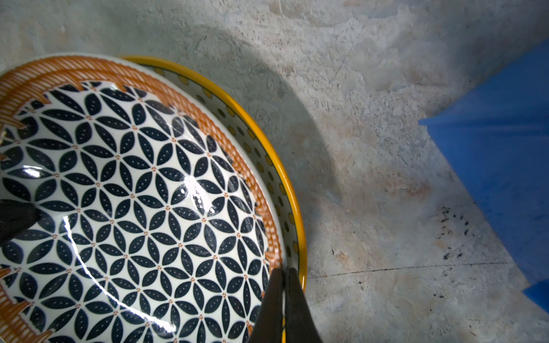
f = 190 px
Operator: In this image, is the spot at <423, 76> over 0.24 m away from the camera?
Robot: No
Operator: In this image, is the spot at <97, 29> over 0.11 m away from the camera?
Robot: Yes
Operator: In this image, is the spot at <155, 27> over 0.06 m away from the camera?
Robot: Yes
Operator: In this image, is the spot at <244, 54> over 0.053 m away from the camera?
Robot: Yes
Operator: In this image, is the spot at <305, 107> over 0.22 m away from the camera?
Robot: No
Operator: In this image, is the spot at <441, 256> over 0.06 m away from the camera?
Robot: Yes
